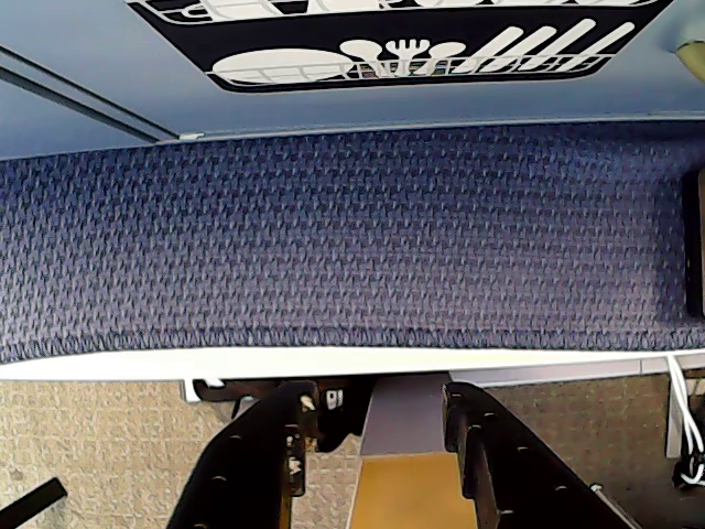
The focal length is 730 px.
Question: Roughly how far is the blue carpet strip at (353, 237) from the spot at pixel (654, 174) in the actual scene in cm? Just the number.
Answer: 10.6

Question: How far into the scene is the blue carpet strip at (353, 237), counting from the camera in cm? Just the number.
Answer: 24.7

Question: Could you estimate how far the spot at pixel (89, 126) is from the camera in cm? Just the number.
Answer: 22.4

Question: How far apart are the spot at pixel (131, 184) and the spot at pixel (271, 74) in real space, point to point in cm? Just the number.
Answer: 8.2

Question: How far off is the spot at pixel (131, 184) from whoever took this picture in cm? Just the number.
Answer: 24.6

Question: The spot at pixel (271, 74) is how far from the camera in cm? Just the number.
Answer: 19.2

